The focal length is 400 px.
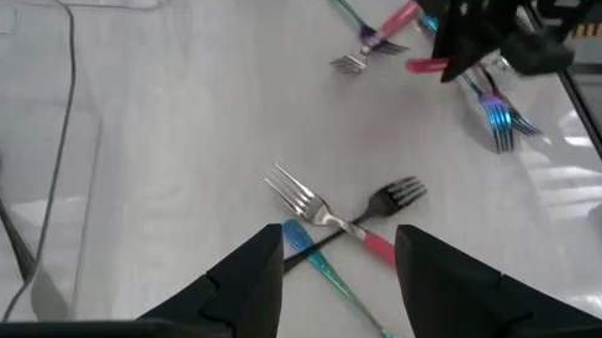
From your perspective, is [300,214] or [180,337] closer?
[180,337]

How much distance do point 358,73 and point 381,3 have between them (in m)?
0.132

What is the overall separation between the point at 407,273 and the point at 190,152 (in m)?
0.317

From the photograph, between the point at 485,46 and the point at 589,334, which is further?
the point at 485,46

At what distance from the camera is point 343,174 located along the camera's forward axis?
387 mm

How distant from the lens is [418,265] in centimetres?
8.9

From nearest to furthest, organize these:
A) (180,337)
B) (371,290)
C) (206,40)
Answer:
(180,337) → (371,290) → (206,40)

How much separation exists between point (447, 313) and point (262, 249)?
0.040 m

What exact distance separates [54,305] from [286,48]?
33.4 cm

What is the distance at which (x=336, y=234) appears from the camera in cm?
35.5

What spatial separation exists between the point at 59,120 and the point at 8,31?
13.8 centimetres

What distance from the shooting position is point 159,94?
40.8 cm

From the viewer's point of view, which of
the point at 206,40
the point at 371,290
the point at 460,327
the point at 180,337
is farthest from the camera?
the point at 206,40

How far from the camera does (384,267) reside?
349mm

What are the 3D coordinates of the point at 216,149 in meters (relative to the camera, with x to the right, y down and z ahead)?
(-0.081, -0.018, 0.384)

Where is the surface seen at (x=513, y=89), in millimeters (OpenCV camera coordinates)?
(256, -96, 478)

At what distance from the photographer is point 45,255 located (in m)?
0.321

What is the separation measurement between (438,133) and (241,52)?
23.4 cm

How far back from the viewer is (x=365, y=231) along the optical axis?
35.5 centimetres

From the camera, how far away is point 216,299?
2.57 inches

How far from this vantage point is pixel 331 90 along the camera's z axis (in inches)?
17.11

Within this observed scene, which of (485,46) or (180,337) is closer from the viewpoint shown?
(180,337)

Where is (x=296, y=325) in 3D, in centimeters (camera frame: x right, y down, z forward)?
(-0.4, 12.5, 31.8)
